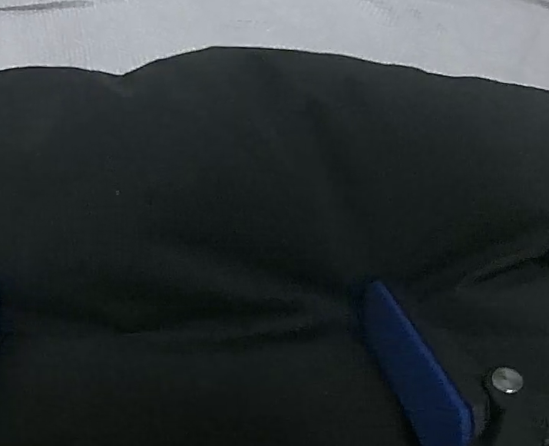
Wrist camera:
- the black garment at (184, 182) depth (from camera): 11.6 centimetres
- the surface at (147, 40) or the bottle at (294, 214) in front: No bottle visible
